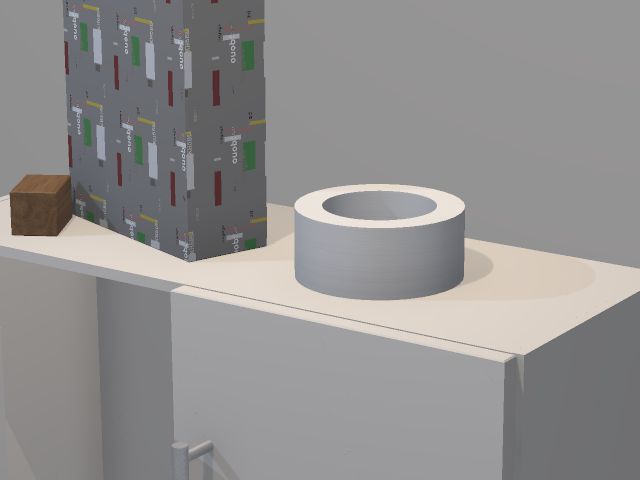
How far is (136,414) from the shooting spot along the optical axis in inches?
64.81

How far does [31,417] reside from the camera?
5.241 ft

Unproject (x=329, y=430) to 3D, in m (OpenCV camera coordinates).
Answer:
(0.006, 0.119, 1.262)

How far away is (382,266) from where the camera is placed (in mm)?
1281

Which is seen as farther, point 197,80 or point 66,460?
point 66,460

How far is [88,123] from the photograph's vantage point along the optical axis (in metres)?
1.45

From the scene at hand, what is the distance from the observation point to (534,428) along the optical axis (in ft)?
3.97

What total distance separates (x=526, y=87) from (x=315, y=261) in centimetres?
325.1

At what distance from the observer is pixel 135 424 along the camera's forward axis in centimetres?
164.9

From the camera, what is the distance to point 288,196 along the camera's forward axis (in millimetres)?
4720

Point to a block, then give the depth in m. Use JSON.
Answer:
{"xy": [41, 205], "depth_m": 1.429}

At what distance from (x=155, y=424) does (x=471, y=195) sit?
3.01 m

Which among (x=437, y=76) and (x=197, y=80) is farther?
(x=437, y=76)

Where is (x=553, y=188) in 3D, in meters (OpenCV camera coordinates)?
(0.527, -0.116, 4.544)

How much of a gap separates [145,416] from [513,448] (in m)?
0.51

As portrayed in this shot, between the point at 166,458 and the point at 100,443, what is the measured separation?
6.9cm

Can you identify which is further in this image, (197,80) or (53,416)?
(53,416)

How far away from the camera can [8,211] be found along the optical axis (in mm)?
1501
